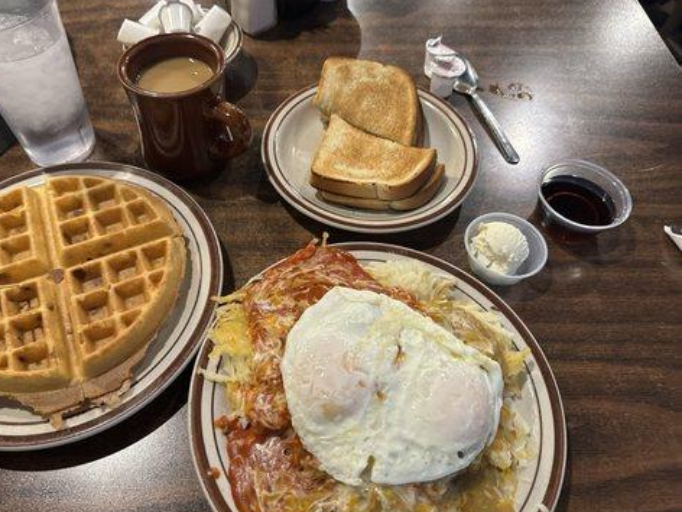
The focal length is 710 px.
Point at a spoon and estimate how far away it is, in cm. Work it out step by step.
Pixel: (484, 112)
Edges: (461, 57), (515, 164)
Size in the image = sqrt((515 - 461)**2 + (164 - 57)**2) = 120 px
True size ~ 10.9 cm
Distance from the camera = focal length * true size / size in the image = 710 * 10.9 / 120 = 64.5 cm
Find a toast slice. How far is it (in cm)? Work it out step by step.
Pixel: (367, 164)
Edges: (314, 155), (429, 174)
Size in the image = sqrt((429 - 314)**2 + (174 - 155)**2) = 117 px
True size ~ 9.4 cm
Distance from the camera = focal length * true size / size in the image = 710 * 9.4 / 117 = 57.0 cm
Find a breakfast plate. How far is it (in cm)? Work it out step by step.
Pixel: (305, 139)
Edges: (262, 156), (476, 174)
Size in the image = sqrt((476 - 262)**2 + (174 - 156)**2) = 215 px
True size ~ 17.8 cm
Distance from the camera = focal length * true size / size in the image = 710 * 17.8 / 215 = 58.8 cm
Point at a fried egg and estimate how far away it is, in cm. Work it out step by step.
Pixel: (387, 391)
Edges: (286, 342), (489, 440)
Size in the image = sqrt((489 - 286)**2 + (440 - 342)**2) = 225 px
True size ~ 12.8 cm
Distance from the camera = focal length * true size / size in the image = 710 * 12.8 / 225 = 40.4 cm
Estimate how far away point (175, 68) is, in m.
0.55
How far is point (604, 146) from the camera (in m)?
0.61
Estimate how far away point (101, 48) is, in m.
0.69
